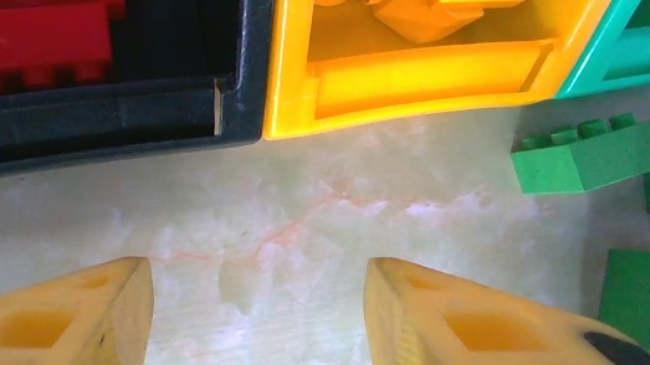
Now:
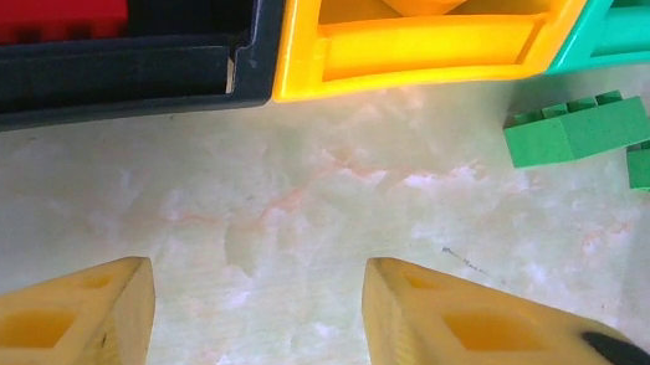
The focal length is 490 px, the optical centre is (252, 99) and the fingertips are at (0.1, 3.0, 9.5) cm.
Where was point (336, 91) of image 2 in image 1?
[329, 127]
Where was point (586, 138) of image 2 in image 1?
[597, 164]
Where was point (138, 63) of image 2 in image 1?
[121, 110]
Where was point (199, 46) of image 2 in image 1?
[184, 90]
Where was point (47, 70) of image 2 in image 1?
[28, 121]
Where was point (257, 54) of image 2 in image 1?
[244, 96]
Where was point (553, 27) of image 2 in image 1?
[561, 53]
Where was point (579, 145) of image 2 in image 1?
[590, 173]
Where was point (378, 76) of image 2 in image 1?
[374, 110]
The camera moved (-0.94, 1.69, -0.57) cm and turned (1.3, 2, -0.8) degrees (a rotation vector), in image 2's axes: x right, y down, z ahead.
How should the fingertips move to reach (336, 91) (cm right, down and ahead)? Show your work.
In image 1: (329, 127)
Lens distortion: small
With the camera's turn undone = (329, 127) rotated by (-1.3, -2, 0.8) degrees = (311, 139)
Disparity in y = 139 - 91 = 48 px
Pixels from centre = 139 - 99 = 40 px
Depth = (focal length · move down - pixels from centre · move ahead) / disparity = (490 · 1.69 - 40 · (-0.57)) / 48 = (828.1 - (-22.8)) / 48 = 850.9 / 48 = 17.7 cm
Right of the camera = (x - centre x) · depth / focal length = (336 - 252) · 17.7 / 490 = 3.0 cm
Down from the camera = (y - centre y) · depth / focal length = (91 - 99) · 17.7 / 490 = -0.3 cm
From the fingertips = (right, down, depth) - fingertips = (3.0, -0.3, 17.7) - (0.1, 3.0, 9.5) = (2.9, -3.3, 8.2) cm
Between the fingers? no
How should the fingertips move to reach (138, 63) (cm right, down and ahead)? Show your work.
In image 1: (121, 110)
Lens distortion: small
With the camera's turn undone = (121, 110) rotated by (-1.3, -2, 0.8) degrees = (102, 119)
Disparity in y = 119 - 63 = 56 px
Pixels from centre = 119 - 99 = 20 px
Depth = (focal length · move down - pixels from centre · move ahead) / disparity = (490 · 1.69 - 20 · (-0.57)) / 56 = (828.1 - (-11.4)) / 56 = 839.5 / 56 = 15.0 cm
Right of the camera = (x - centre x) · depth / focal length = (138 - 252) · 15.0 / 490 = -3.5 cm
Down from the camera = (y - centre y) · depth / focal length = (63 - 99) · 15.0 / 490 = -1.1 cm
From the fingertips = (right, down, depth) - fingertips = (-3.5, -1.1, 15.0) - (0.1, 3.0, 9.5) = (-3.6, -4.1, 5.5) cm
Between the fingers? no
